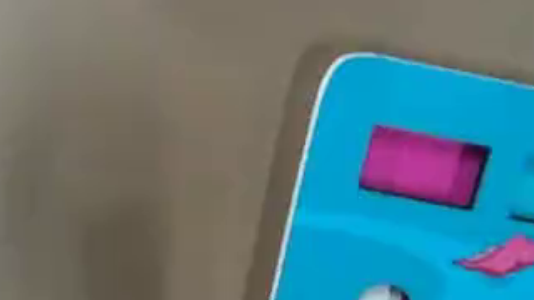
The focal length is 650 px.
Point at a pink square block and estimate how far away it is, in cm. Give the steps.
Pixel: (418, 165)
Endpoints: (366, 155), (477, 178)
Apparent span = √((477 - 366)² + (178 - 155)²) = 113 px
Actual span ≈ 2.4 cm
Distance = focal length · actual span / apparent span = 650 · 2.4 / 113 = 13.8 cm
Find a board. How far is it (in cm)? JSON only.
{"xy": [526, 277], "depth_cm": 13.8}
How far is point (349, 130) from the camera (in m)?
0.129
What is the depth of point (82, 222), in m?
0.145
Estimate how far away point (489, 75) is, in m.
0.134
